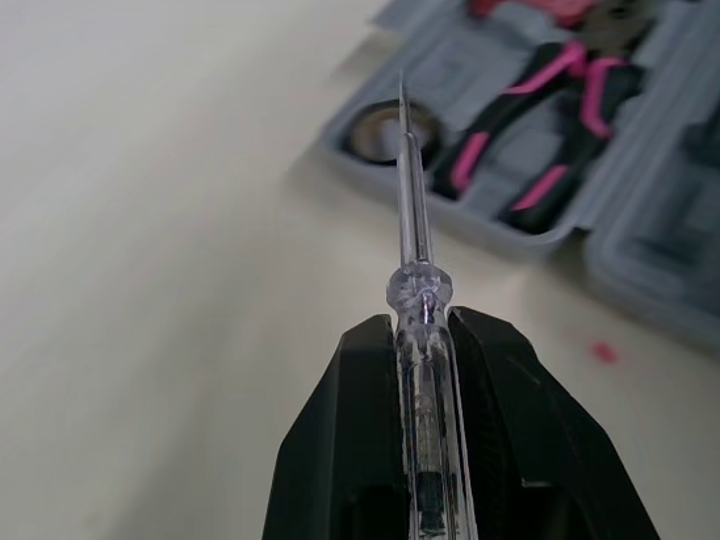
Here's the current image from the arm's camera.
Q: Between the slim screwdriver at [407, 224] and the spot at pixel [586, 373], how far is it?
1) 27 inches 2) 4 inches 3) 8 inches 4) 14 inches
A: 2
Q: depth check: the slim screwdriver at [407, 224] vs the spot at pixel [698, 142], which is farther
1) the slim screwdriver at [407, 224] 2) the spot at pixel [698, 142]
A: 2
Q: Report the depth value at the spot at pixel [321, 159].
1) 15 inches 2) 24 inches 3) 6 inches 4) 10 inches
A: 4
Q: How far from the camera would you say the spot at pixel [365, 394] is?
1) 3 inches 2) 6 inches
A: 1
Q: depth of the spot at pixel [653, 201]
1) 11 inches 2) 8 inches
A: 2
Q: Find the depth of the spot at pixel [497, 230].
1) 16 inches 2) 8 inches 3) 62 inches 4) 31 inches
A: 2
